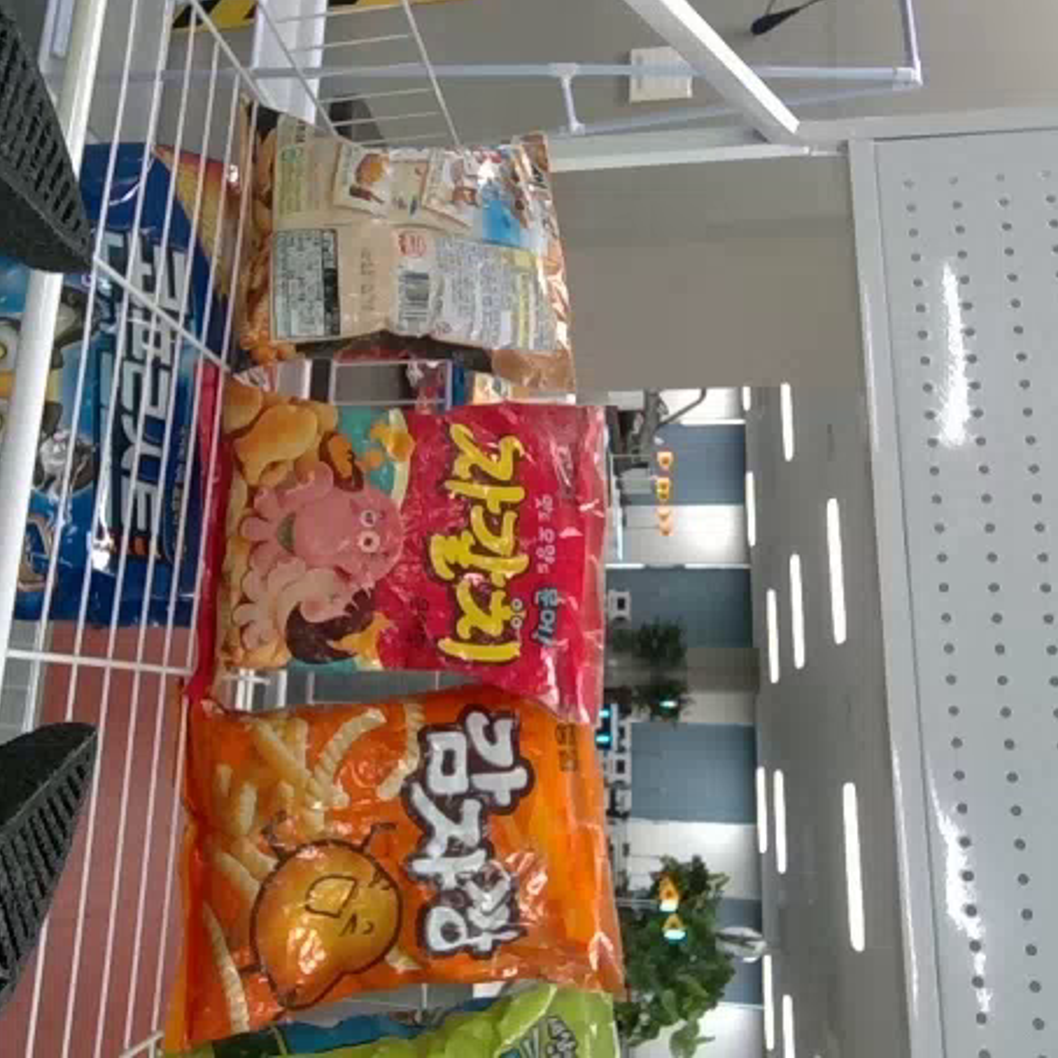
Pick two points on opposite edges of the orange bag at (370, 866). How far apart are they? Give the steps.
Actual size: about 21.0 cm
Endpoints: (188, 876), (606, 854)
Apparent size = sqrt((606 - 188)^2 + (876 - 854)^2) = 419 px
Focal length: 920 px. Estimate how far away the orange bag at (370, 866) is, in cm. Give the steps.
Distance = focal length * actual size / apparent size = 920 * 21.0 / 419 = 46.1 cm
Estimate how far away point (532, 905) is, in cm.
45.4
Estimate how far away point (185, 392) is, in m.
0.510
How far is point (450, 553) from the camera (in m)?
0.464
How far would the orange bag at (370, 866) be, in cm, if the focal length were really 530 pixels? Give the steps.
Distance = focal length * actual size / apparent size = 530 * 21.0 / 419 = 26.6 cm
